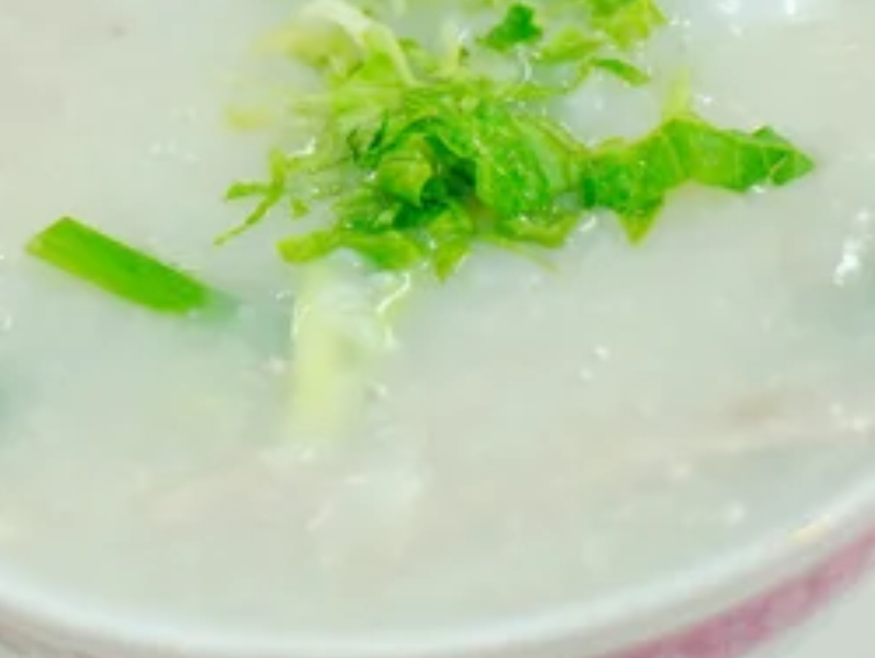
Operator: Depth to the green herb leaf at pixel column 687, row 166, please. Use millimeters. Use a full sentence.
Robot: In this image, the depth of the green herb leaf at pixel column 687, row 166 is roughly 414mm.
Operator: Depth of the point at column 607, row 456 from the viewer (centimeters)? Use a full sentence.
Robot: Measured from the camera, the point at column 607, row 456 is 38.8cm away.
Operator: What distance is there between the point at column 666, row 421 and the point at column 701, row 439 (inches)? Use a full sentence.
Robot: The 3D distance between the point at column 666, row 421 and the point at column 701, row 439 comes to 0.2in.
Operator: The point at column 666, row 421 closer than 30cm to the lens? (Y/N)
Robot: N
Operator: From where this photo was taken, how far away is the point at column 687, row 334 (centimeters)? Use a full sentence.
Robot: Measured from the camera, the point at column 687, row 334 is 40.0cm away.
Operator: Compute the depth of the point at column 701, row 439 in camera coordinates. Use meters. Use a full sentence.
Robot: The point at column 701, row 439 lies at roughly 0.388m from the camera.
